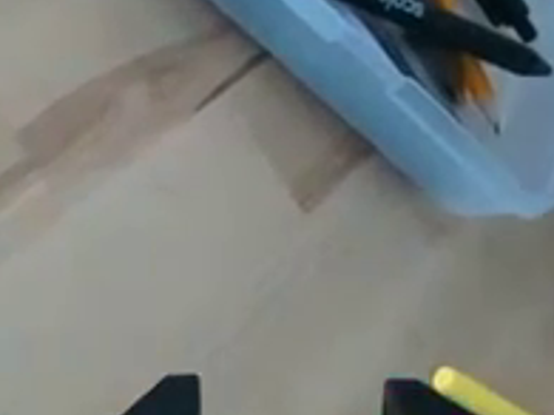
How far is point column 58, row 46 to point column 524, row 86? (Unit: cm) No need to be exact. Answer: about 18 cm
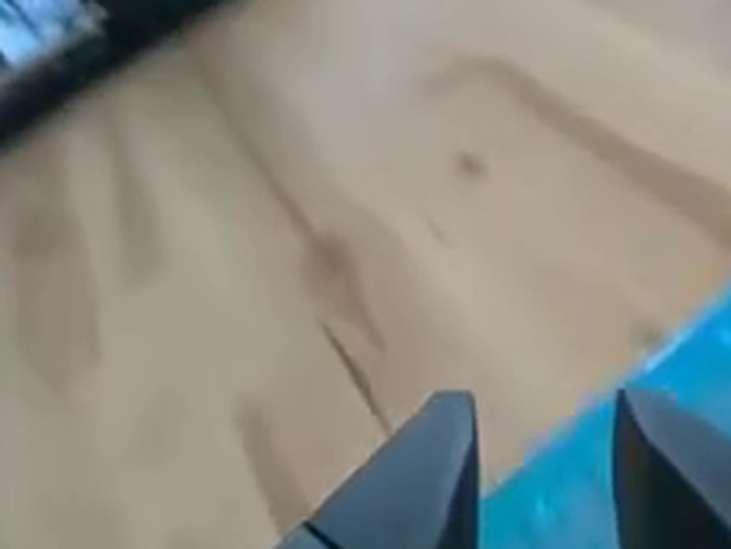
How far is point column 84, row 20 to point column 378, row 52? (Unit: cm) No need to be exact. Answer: about 26 cm
